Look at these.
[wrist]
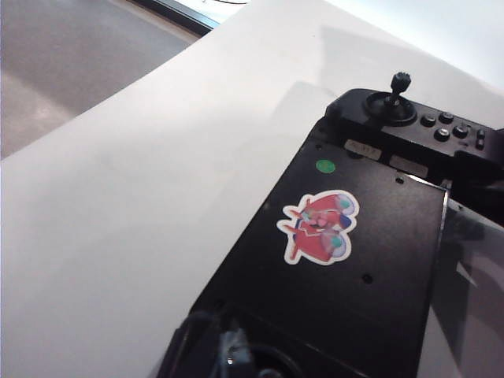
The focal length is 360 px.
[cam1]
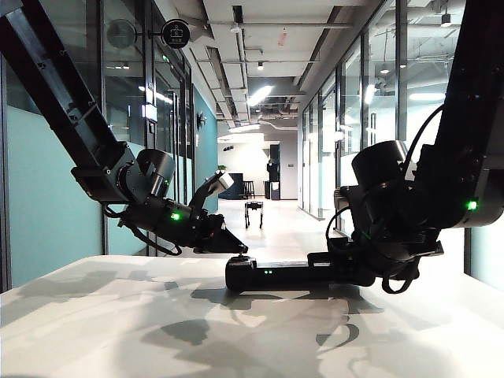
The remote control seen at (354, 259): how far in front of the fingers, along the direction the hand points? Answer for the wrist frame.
approx. 2.2in
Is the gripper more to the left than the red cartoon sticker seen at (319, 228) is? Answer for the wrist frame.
yep
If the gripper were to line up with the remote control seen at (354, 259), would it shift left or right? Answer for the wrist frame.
right
